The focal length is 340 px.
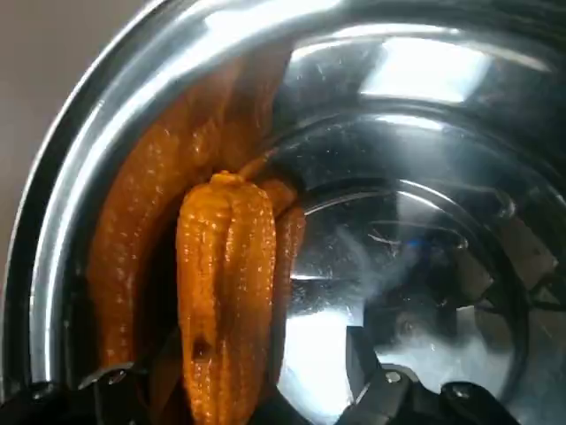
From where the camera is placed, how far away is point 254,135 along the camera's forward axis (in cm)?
15.2

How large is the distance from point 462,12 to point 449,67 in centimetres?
2.9

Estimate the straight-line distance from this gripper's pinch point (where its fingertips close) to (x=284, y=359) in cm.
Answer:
4.4

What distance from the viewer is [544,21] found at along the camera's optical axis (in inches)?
4.38

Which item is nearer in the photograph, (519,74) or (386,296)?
(519,74)

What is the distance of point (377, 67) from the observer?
141 mm

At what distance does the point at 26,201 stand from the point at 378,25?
139mm

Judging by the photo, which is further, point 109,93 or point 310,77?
point 310,77

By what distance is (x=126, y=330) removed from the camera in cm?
14.5

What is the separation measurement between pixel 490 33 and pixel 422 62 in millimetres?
28

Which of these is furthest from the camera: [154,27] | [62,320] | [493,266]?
[493,266]

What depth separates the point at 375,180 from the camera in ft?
0.554

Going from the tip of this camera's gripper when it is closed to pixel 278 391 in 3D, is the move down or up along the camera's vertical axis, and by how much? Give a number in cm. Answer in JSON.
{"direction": "down", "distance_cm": 4.3}

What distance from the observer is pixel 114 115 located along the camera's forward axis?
4.54 inches

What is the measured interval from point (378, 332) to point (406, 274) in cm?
3.4

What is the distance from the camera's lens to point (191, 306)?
12.1 centimetres

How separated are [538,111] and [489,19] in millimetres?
40

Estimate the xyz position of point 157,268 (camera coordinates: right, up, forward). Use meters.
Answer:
(-0.056, -0.024, 0.152)

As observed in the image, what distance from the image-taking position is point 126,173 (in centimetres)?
12.7

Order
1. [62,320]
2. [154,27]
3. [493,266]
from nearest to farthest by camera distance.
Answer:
[154,27], [62,320], [493,266]

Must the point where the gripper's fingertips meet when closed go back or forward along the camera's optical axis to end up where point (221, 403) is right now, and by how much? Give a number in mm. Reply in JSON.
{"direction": "back", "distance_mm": 29}

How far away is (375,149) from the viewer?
16.1 centimetres

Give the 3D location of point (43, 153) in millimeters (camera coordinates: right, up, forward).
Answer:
(-84, 21, 119)

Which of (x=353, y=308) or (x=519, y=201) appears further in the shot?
(x=353, y=308)

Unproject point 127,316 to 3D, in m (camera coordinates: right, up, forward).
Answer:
(-0.067, -0.044, 0.146)

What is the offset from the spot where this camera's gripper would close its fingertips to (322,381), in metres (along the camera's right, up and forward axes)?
(0.029, -0.037, 0.030)

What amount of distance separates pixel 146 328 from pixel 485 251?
0.523ft
